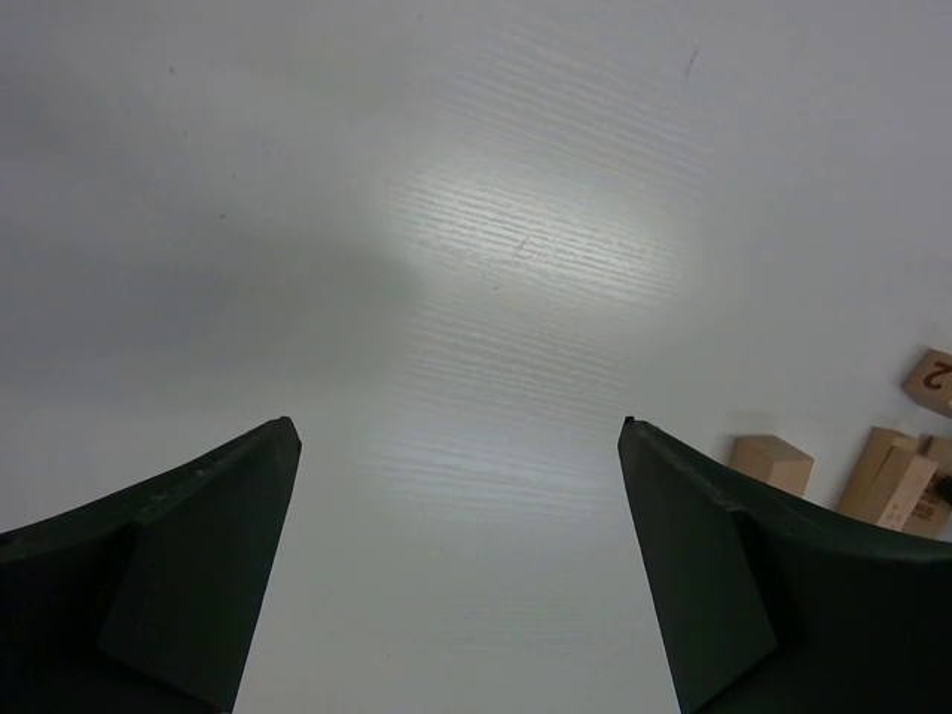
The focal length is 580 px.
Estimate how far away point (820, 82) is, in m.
0.28
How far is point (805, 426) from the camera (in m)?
0.35
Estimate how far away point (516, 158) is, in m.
0.25
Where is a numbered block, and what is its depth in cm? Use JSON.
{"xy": [927, 383], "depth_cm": 35.5}
